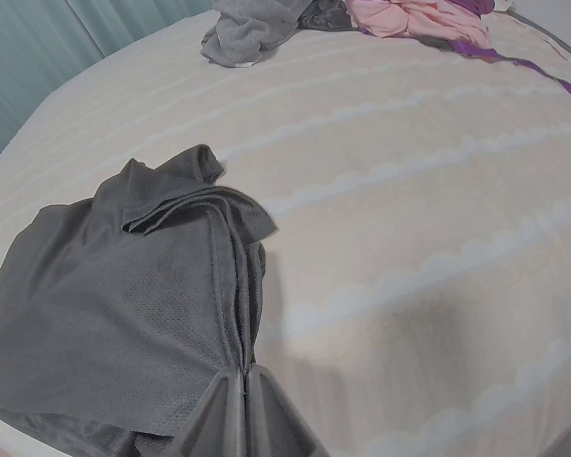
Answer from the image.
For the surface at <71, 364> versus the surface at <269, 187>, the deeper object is the surface at <269, 187>.
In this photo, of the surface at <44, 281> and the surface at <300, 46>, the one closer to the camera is the surface at <44, 281>.
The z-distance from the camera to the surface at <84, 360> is 9 cm.
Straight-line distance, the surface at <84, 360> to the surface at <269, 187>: 17 cm.
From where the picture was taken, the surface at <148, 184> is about 15 cm away.
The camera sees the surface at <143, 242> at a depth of 13 cm.
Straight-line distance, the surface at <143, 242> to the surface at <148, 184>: 5 cm.
